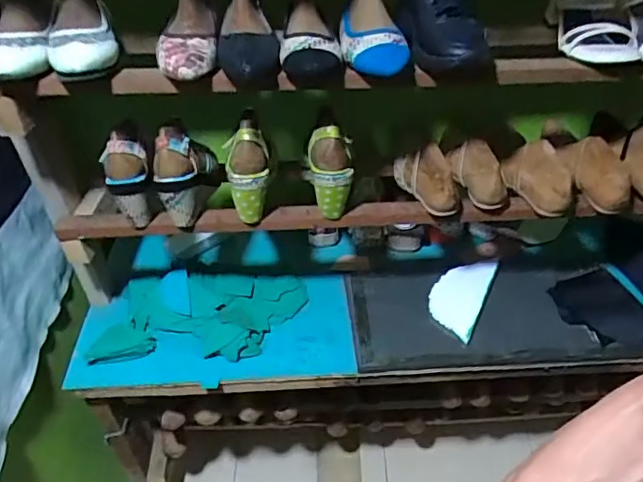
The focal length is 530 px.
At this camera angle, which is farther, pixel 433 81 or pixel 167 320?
pixel 167 320

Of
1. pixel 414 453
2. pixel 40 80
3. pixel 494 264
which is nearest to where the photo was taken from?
pixel 40 80

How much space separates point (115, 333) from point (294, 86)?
1.918 ft

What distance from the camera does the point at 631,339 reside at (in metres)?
0.995

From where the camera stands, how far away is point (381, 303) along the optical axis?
42.17 inches

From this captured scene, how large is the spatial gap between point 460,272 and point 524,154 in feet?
0.954

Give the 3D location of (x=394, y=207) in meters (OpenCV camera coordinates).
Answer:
(0.120, -0.055, 0.884)

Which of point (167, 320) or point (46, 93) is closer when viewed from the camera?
point (46, 93)

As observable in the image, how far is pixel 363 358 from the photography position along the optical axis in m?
0.961

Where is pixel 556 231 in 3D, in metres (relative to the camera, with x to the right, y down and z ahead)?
(0.537, -0.021, 1.222)

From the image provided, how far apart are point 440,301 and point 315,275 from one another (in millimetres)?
272

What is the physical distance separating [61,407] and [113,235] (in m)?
0.434

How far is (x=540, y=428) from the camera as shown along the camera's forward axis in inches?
58.50

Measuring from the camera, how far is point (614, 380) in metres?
1.139

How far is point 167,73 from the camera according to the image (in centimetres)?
67.0

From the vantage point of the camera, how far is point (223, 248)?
47.29 inches

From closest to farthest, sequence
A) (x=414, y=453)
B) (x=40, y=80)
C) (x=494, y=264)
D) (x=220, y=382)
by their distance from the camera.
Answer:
(x=40, y=80), (x=220, y=382), (x=494, y=264), (x=414, y=453)

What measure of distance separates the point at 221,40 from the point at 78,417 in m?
0.818

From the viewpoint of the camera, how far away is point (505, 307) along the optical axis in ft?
3.420

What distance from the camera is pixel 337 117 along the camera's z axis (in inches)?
37.59

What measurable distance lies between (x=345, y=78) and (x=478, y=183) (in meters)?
0.302

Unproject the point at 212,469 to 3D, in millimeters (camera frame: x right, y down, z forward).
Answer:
(-296, 619, 1447)

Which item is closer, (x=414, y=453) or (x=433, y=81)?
(x=433, y=81)
